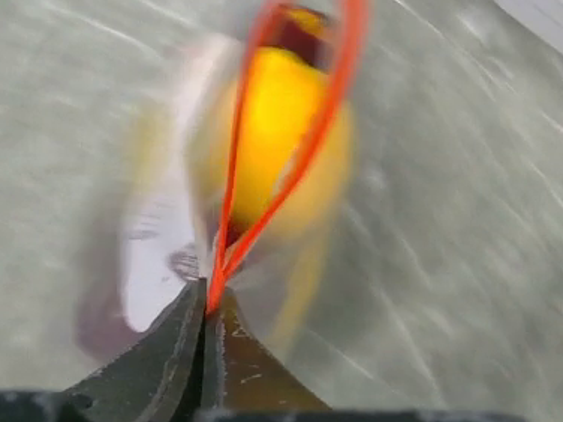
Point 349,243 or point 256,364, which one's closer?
point 256,364
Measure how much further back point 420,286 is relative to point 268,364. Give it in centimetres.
30.6
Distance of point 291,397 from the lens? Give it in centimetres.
8.0
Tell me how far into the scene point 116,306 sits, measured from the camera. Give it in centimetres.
40.8
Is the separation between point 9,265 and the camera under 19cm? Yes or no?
no
